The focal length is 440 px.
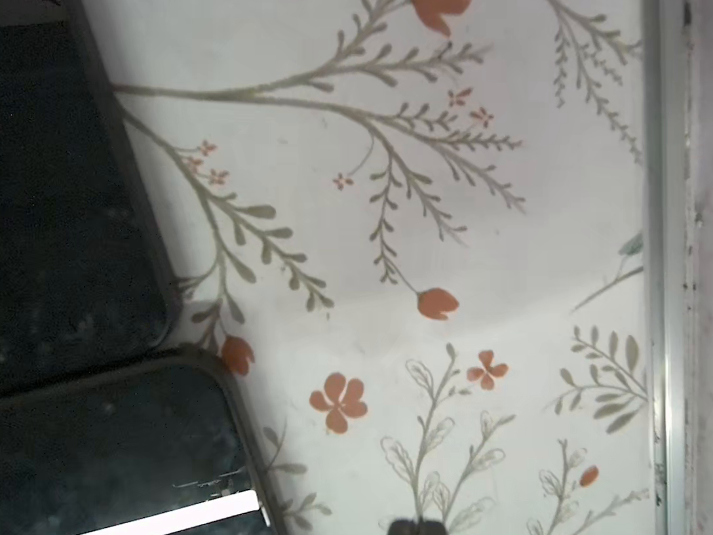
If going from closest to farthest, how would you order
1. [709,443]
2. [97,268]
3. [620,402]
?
[97,268]
[620,402]
[709,443]

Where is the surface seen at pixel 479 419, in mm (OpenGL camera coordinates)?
(40, -46, -134)

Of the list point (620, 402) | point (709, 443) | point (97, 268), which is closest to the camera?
point (97, 268)

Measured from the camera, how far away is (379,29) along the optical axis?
11.4cm

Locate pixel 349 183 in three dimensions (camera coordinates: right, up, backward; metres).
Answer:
(-0.001, 0.021, -0.120)

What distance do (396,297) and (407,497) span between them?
6.3 cm

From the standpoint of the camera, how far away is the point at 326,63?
4.51 inches

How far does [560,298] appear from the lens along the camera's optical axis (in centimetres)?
12.8

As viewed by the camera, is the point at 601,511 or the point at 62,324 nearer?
the point at 62,324

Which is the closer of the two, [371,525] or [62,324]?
[62,324]

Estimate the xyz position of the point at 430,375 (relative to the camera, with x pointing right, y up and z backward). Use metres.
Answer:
(0.023, -0.031, -0.130)

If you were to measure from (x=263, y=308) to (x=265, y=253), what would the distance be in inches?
0.56

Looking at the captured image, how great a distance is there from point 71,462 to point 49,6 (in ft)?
0.321

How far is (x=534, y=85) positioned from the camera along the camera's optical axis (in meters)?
0.117

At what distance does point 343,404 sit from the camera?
5.14 inches

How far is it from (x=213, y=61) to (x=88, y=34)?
0.082ft

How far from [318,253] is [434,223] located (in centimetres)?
3.3

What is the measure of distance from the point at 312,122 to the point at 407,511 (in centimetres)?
11.4

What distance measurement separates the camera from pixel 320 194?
12.0 cm

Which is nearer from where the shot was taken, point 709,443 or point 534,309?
point 534,309

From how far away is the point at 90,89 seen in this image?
10.7 cm

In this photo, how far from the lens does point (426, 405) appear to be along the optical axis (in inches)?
5.19

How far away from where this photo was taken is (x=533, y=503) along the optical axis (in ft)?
0.460
